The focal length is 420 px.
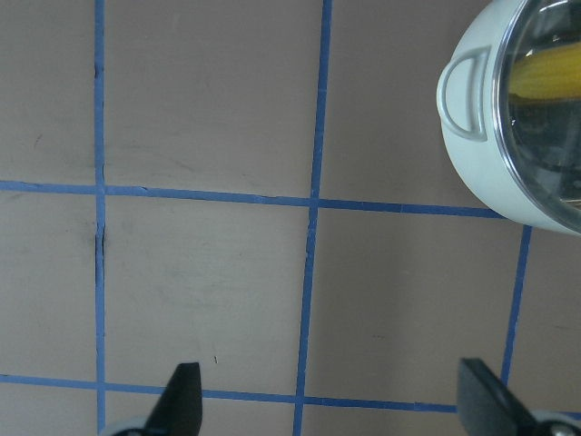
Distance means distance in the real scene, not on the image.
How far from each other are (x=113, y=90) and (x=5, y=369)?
0.358 meters

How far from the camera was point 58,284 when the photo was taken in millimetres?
487

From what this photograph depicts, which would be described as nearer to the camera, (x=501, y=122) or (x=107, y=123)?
(x=501, y=122)

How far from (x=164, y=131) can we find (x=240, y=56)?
0.375 ft

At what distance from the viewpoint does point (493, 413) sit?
0.389 ft

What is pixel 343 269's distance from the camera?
478 millimetres

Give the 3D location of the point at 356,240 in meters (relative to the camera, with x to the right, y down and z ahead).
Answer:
(0.069, 0.026, 0.472)

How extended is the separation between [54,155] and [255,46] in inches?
9.95

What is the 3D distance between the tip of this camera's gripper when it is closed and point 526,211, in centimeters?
27.2

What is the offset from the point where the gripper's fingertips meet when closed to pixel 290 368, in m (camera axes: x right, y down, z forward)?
(-0.016, 0.120, 0.336)

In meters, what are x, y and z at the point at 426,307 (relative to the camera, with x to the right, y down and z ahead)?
(0.151, 0.104, 0.482)

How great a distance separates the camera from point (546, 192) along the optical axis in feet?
1.101

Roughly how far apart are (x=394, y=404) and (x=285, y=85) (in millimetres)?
390

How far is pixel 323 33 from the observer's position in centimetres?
44.1

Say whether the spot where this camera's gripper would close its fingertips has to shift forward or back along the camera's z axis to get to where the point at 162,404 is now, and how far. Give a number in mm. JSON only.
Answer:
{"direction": "back", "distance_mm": 43}

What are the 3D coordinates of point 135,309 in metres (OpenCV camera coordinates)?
(-0.185, 0.107, 0.489)

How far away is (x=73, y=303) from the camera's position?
0.490 m

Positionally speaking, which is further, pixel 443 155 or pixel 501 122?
pixel 443 155

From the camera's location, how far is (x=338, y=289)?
48.1 cm

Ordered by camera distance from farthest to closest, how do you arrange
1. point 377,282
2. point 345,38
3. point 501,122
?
1. point 377,282
2. point 345,38
3. point 501,122

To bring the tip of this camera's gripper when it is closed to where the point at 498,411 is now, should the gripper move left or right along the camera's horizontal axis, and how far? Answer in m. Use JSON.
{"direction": "right", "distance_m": 0.045}

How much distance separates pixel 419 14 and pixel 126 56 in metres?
0.313

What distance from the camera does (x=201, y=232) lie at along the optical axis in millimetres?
474

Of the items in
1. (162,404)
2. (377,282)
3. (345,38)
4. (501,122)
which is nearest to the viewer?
(162,404)

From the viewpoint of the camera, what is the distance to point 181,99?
0.454 meters

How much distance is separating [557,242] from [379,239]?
20.0 centimetres
